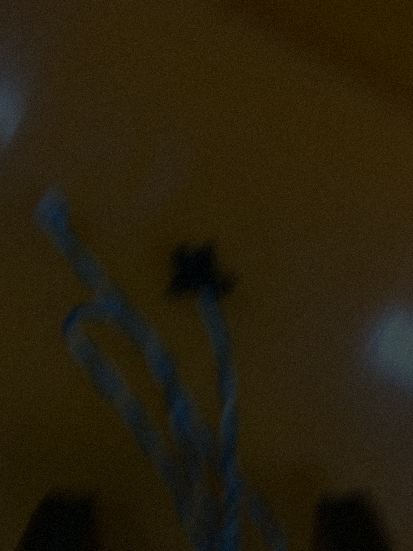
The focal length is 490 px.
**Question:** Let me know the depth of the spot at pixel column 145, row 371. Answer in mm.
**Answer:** I'd say 107 millimeters.

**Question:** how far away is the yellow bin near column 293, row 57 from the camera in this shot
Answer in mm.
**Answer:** It's 110 millimeters away.

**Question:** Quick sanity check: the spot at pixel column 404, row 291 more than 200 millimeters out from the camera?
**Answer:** no

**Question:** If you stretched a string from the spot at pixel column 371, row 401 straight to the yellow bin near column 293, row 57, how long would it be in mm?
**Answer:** Approximately 79 millimeters.

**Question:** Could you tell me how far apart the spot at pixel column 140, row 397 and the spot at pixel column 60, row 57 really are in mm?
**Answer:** About 76 millimeters.

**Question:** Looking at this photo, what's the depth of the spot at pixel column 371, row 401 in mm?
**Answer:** That's 110 millimeters.

